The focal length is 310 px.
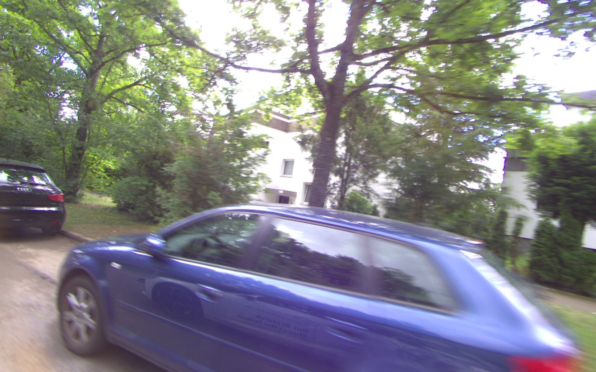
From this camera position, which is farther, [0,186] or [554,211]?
[554,211]

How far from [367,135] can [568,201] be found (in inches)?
227

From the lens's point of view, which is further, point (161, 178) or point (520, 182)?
point (520, 182)

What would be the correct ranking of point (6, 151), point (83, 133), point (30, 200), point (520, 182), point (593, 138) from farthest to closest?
point (520, 182) > point (6, 151) > point (83, 133) > point (593, 138) > point (30, 200)

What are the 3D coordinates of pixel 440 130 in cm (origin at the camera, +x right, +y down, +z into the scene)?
(170, -74, 370)

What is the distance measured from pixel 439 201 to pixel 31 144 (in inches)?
540

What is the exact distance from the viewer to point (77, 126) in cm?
923

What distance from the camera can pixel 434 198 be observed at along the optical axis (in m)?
3.93

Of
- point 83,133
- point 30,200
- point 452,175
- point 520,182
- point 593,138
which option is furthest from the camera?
point 520,182

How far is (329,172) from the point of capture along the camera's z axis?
19.5ft

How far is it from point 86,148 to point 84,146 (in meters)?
0.56

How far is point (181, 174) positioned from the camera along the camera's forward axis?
19.9 ft

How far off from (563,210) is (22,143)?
18.4 metres

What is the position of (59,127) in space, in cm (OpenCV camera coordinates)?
(-733, -196, 935)

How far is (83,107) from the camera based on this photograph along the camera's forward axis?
931 centimetres

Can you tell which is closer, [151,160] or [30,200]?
[30,200]

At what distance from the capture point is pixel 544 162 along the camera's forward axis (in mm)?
8745

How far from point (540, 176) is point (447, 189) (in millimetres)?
7150

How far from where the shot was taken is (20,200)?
5570 mm

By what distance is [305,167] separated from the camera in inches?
755

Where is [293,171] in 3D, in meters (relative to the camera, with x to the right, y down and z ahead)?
(-0.36, -1.46, 20.08)

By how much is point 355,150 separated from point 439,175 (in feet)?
22.2

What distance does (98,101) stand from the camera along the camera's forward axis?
10.5m
